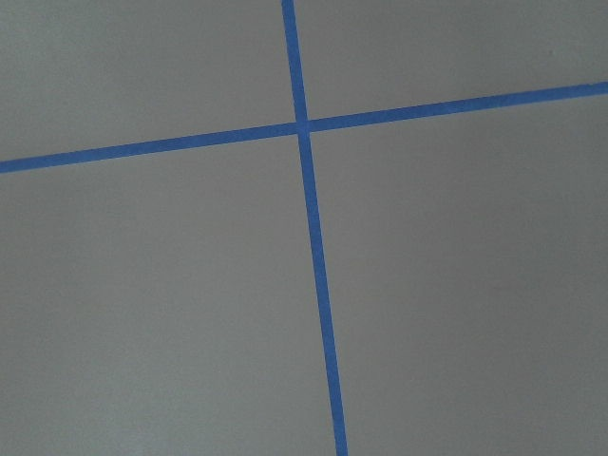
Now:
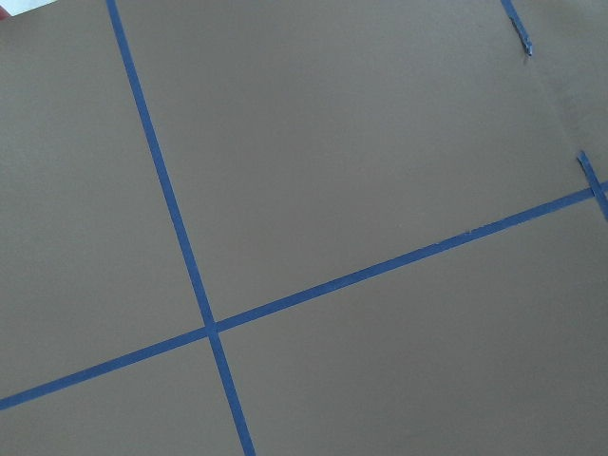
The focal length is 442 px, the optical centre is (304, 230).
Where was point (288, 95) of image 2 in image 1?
out of view
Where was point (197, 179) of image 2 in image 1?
out of view
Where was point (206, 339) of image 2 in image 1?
[295, 137]
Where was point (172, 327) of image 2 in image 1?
[258, 114]
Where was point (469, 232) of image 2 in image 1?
out of view
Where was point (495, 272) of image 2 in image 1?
out of view
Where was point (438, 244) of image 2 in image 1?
[592, 86]
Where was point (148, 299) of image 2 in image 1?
[236, 76]
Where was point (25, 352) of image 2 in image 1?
[86, 107]
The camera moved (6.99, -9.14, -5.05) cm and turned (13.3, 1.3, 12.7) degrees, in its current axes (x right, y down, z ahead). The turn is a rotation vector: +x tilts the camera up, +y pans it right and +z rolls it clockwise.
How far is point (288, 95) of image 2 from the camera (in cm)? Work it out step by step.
In image 1: out of view, so can't triangulate
Estimated depth ~ 45.8 cm
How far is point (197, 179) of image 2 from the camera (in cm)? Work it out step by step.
In image 1: out of view, so can't triangulate
Estimated depth ~ 44.7 cm
